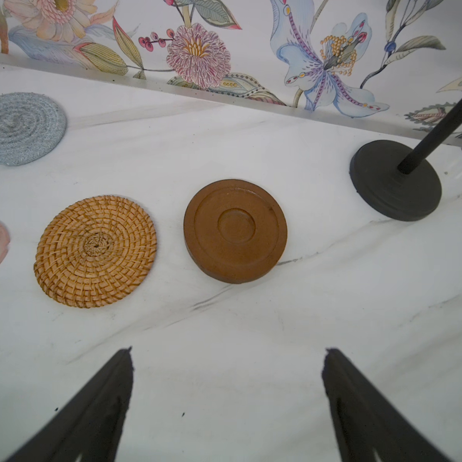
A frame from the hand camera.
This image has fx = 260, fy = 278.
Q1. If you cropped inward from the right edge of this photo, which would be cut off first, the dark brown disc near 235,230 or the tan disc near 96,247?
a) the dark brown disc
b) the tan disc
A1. a) the dark brown disc

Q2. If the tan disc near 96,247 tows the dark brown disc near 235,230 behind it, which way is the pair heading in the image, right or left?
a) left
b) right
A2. a) left

